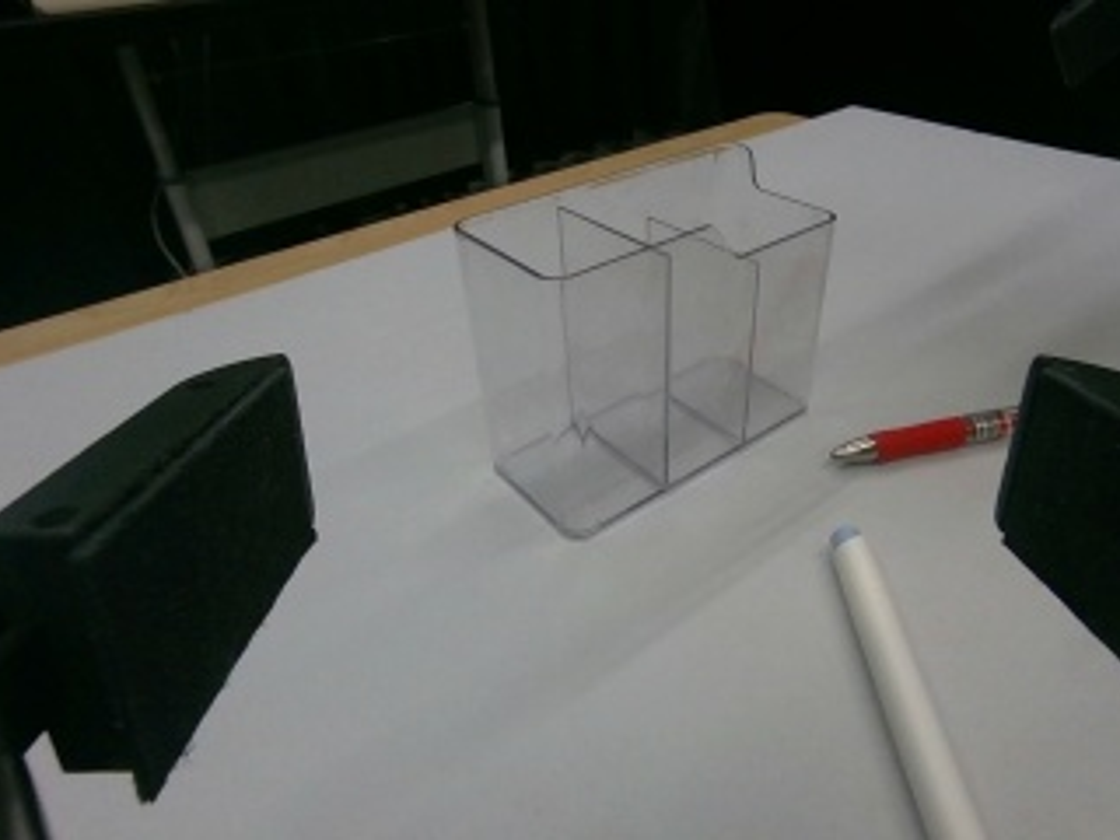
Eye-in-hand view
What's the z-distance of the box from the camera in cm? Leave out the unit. 24.3
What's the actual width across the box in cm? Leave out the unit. 13.4
